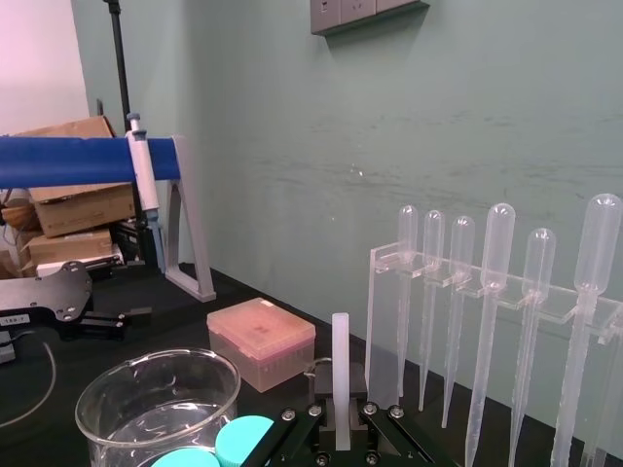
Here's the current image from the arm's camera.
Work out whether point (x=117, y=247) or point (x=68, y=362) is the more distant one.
Point (x=117, y=247)
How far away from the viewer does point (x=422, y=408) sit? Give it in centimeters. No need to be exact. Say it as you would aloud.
Thirty-nine centimetres
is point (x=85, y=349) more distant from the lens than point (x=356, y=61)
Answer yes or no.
No
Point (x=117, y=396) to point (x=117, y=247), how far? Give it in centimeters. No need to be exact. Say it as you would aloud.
One hundred sixty-three centimetres
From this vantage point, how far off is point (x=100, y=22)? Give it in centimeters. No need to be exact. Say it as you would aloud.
One hundred eighty-three centimetres
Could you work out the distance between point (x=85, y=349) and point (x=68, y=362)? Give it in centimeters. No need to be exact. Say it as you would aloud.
Three centimetres
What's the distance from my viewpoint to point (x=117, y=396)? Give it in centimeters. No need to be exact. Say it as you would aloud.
Twenty-five centimetres
